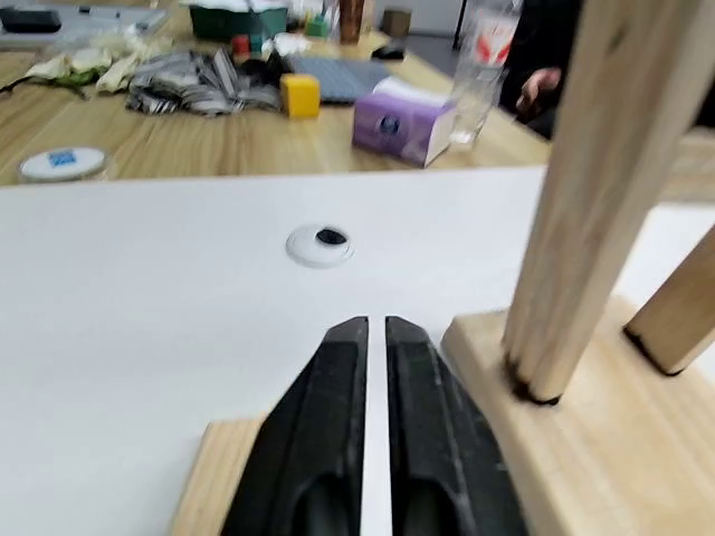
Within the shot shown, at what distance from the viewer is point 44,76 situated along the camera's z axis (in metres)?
0.511

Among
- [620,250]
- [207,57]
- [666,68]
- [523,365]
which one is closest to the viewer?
[666,68]

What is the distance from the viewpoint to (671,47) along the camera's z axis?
8.8 centimetres

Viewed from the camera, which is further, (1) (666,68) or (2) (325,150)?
(2) (325,150)

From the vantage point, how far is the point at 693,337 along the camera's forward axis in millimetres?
188

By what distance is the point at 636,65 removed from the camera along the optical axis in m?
0.097

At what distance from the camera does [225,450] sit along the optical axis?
158 millimetres

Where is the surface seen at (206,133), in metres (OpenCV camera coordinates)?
(-0.216, -0.214, 0.453)

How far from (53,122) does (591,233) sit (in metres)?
0.608

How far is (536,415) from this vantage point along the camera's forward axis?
0.176 metres

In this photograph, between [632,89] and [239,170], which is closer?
[632,89]

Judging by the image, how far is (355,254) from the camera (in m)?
0.302

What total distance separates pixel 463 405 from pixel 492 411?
0.454 feet

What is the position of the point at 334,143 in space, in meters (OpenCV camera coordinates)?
(-0.047, -0.213, 0.481)

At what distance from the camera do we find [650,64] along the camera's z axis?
9.4 centimetres

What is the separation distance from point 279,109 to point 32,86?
37.0 centimetres

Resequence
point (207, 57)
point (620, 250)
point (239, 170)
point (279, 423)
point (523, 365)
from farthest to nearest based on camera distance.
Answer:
point (207, 57), point (239, 170), point (523, 365), point (620, 250), point (279, 423)

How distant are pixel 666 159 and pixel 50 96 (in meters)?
0.711

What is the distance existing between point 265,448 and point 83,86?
71.3 centimetres

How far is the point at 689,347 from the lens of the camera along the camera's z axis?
0.624 ft

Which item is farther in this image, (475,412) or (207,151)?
(207,151)

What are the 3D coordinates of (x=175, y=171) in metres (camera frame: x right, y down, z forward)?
(-0.215, -0.137, 0.380)
